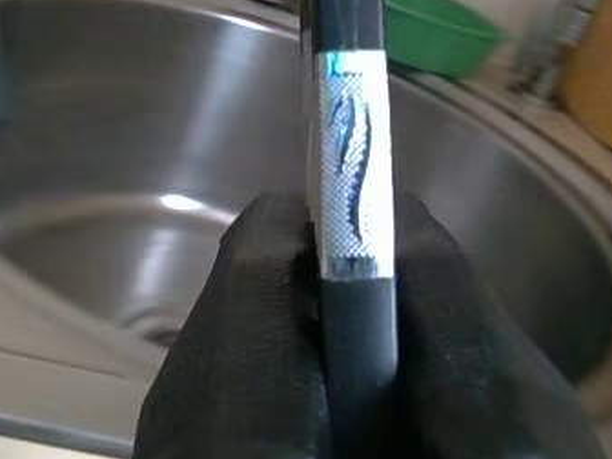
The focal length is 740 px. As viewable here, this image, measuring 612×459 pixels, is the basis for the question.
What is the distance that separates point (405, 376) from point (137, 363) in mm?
138

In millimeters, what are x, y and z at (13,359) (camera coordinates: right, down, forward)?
(-69, 31, 174)

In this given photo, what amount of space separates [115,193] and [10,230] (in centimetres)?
8.3

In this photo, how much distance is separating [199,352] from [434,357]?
2.0cm

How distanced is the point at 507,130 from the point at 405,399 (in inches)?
18.36

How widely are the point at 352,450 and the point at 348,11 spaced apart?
0.039 m

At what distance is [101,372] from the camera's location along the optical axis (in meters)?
0.182

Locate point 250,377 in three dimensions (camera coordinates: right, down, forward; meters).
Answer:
(-0.005, 0.012, 0.061)

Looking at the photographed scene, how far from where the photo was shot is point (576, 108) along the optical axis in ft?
1.869

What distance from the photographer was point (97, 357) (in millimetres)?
186

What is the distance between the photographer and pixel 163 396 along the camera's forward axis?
6.3 cm

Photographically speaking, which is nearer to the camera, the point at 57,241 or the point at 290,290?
the point at 290,290

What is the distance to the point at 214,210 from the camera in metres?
0.542

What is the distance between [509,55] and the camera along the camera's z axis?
2.060 feet

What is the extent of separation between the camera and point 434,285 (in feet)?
0.234

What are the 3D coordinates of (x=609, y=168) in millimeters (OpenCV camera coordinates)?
(201, -41, 501)

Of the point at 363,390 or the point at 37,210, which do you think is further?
the point at 37,210

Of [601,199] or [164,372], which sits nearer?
[164,372]

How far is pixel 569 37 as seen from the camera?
55.7cm

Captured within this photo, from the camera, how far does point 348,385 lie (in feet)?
0.216

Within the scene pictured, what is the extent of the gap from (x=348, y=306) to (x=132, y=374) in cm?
13.4
